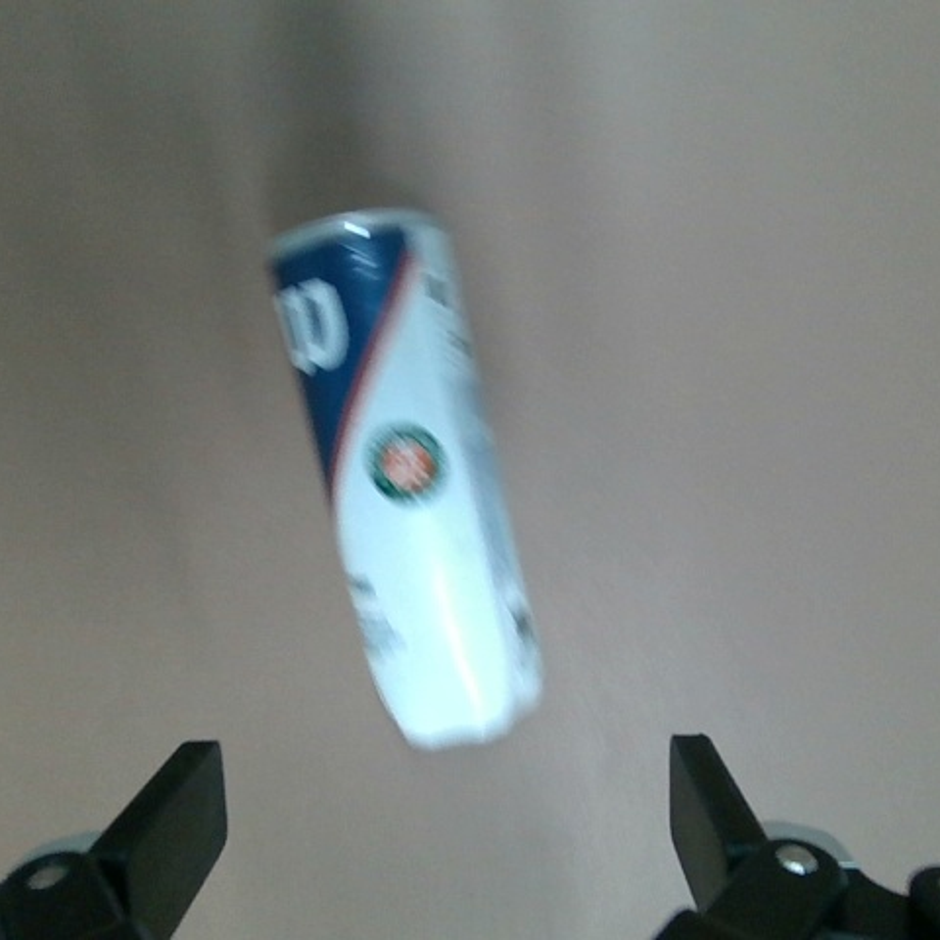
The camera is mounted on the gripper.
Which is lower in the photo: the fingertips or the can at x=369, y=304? The fingertips are lower in the photo.
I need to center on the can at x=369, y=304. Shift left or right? That's left.
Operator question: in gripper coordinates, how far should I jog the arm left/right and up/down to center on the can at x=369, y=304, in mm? Move the gripper 31 mm to the left and 105 mm up.
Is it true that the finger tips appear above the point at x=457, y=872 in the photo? Yes.
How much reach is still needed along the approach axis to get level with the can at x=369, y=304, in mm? Close to 103 mm.
